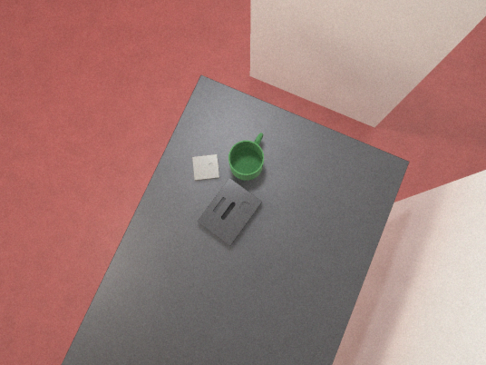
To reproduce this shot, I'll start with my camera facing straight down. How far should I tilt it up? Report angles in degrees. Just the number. 9
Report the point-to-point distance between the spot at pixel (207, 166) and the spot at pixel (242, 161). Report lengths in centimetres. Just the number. 9.0
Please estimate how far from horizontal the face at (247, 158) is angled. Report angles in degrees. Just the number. 0
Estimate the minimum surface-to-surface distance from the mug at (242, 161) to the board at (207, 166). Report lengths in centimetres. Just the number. 2.8
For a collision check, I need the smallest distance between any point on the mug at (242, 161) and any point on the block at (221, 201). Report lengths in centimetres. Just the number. 1.5
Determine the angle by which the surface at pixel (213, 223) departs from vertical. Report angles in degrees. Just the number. 90
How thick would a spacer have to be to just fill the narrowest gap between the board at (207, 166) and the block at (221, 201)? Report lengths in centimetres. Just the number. 2.3
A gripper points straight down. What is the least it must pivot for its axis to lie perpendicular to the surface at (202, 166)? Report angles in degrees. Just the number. 0
